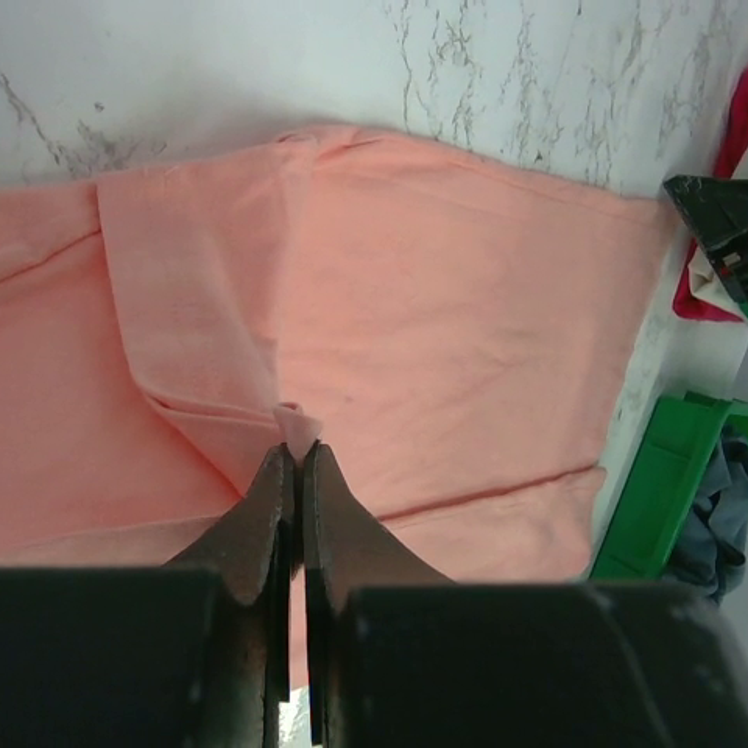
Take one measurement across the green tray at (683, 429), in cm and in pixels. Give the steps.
Real size ~ 17.3 cm
Edge pixels: (661, 572), (728, 401)
Size in the image = sqrt((728 - 661)**2 + (572 - 401)**2) = 184 px
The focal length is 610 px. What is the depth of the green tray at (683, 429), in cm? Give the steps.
Depth = focal length * real size / size in the image = 610 * 17.3 / 184 = 57.4 cm
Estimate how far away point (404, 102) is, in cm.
29.6
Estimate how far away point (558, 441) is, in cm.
50.3
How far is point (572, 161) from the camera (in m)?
0.393
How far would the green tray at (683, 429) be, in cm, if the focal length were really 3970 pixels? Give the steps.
Depth = focal length * real size / size in the image = 3970 * 17.3 / 184 = 373.3 cm
